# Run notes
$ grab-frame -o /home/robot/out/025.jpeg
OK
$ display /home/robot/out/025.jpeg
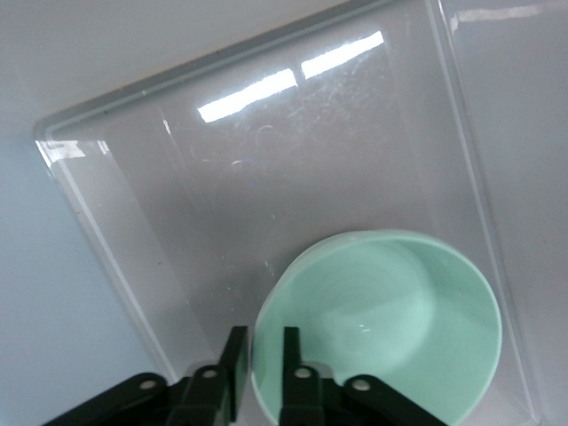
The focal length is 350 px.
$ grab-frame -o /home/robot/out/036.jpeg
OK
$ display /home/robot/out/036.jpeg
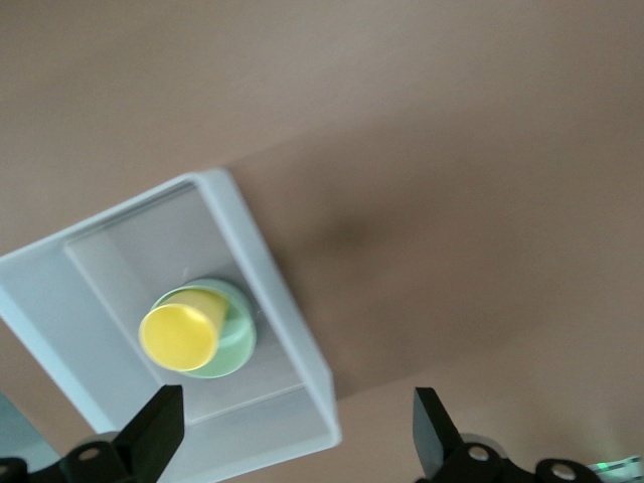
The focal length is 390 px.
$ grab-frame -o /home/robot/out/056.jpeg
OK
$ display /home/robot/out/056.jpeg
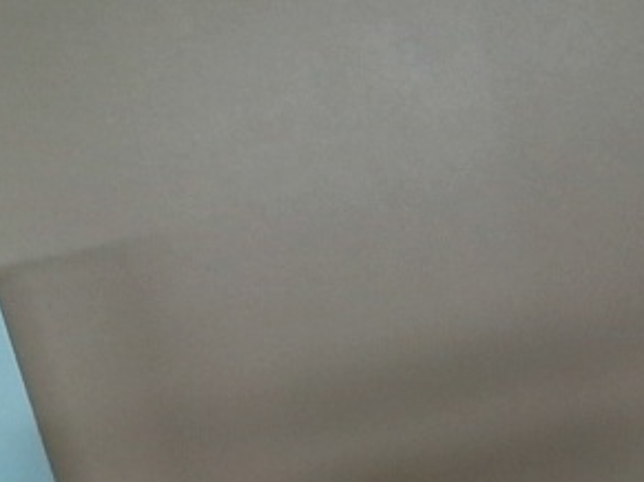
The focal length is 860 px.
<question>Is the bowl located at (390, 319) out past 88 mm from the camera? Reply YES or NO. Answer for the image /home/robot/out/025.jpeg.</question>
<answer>YES</answer>
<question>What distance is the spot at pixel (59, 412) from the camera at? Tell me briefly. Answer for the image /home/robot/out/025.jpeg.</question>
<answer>Close to 194 mm.</answer>
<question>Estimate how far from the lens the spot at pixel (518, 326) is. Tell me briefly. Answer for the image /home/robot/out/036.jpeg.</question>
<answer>Approximately 485 mm.</answer>
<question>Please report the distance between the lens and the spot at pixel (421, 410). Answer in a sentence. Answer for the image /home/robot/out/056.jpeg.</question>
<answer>Its depth is about 569 mm.</answer>
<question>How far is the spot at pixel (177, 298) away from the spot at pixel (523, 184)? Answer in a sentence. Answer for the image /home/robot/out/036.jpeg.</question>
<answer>The distance is about 384 mm.</answer>
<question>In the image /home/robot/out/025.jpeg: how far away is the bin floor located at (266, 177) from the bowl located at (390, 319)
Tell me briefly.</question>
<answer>About 109 mm apart.</answer>
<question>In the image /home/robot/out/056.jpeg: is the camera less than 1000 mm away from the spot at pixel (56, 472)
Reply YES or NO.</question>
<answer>YES</answer>
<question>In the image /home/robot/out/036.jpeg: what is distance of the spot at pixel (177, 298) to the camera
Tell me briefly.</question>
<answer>Roughly 394 mm from the viewpoint.</answer>
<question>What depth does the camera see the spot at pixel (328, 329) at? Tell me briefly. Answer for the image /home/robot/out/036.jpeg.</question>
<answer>Looks like 492 mm.</answer>
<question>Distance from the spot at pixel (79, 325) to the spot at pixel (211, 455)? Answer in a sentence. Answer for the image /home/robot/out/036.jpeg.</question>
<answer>I get 223 mm.</answer>
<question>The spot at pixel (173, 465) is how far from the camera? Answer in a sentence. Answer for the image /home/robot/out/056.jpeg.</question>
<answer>I'd estimate 593 mm.</answer>
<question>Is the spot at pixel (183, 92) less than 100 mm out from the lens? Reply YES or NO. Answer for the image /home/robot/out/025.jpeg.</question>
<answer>NO</answer>
